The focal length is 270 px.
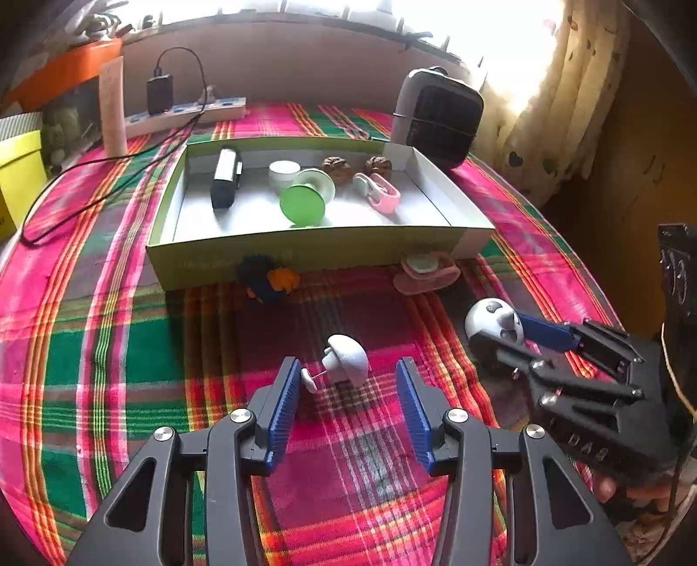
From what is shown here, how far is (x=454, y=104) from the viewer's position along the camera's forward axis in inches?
9.96

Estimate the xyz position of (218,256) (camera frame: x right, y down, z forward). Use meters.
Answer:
(-0.069, -0.021, 0.130)

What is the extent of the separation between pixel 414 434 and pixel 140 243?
20.6cm

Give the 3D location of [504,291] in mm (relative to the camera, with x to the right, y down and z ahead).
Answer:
(131, -4, 199)

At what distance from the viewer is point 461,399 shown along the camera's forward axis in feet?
0.436

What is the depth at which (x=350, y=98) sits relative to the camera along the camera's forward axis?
50.7 centimetres

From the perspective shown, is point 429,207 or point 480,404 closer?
point 480,404

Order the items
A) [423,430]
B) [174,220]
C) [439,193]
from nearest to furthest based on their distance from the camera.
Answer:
[423,430] → [174,220] → [439,193]

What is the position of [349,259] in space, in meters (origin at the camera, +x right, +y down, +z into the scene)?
(0.001, -0.023, 0.165)

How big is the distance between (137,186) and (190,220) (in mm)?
106

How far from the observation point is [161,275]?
0.407 feet

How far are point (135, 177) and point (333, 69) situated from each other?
0.487 meters

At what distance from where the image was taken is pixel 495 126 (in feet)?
1.934

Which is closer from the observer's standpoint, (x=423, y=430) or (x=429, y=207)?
(x=423, y=430)

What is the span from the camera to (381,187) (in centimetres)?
22.7

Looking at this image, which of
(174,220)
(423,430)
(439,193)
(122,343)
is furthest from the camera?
(439,193)

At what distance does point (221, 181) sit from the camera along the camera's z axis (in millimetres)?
167

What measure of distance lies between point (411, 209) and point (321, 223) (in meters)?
0.092

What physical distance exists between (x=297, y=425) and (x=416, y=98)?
342mm

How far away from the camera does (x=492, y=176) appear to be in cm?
39.9

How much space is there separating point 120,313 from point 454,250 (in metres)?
0.234

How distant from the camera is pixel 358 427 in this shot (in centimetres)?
11.5

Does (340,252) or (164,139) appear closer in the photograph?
(340,252)
